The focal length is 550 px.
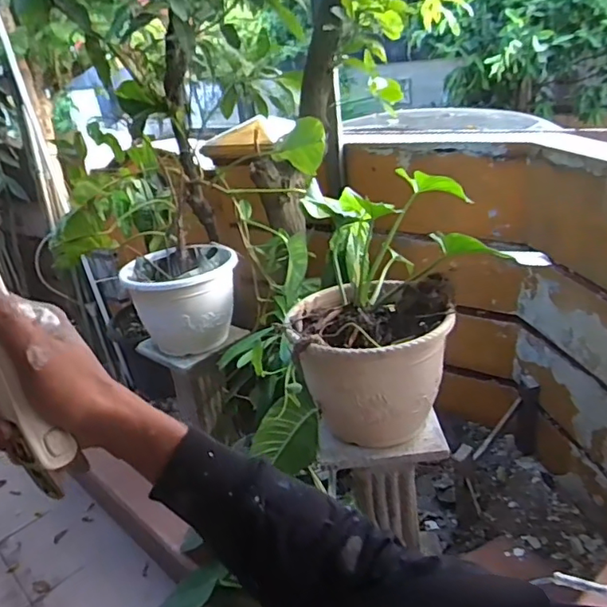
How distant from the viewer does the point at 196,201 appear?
6.655 ft

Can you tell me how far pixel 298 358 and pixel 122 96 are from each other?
1363 millimetres

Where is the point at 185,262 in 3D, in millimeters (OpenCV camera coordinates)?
(-411, -142, 1921)

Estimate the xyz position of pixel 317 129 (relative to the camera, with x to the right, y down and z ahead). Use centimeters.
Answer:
(4.2, -52.2, 166.0)

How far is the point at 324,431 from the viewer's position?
135.7cm

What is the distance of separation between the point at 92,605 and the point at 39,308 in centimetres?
181.4

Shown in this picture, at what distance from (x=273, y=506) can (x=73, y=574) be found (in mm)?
1945

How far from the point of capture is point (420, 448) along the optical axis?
127.2 centimetres

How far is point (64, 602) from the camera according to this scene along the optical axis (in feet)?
6.11

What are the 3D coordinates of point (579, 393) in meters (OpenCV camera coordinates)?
(0.875, 0.287, 1.753)

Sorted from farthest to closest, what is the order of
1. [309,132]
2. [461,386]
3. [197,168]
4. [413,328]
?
[461,386] > [197,168] > [309,132] > [413,328]

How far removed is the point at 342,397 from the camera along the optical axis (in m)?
1.23

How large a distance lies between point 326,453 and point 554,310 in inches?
37.92

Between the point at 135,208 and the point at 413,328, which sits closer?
the point at 413,328

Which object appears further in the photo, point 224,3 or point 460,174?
point 460,174

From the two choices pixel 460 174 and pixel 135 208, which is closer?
pixel 460 174

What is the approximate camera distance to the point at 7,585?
196.2cm

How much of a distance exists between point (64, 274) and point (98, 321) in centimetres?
27.5

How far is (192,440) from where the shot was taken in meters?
0.41

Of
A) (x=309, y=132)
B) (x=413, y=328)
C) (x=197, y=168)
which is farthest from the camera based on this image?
(x=197, y=168)

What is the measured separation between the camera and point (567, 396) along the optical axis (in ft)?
5.96

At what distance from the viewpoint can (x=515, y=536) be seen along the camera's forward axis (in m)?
1.80

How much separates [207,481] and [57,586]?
1.93 metres
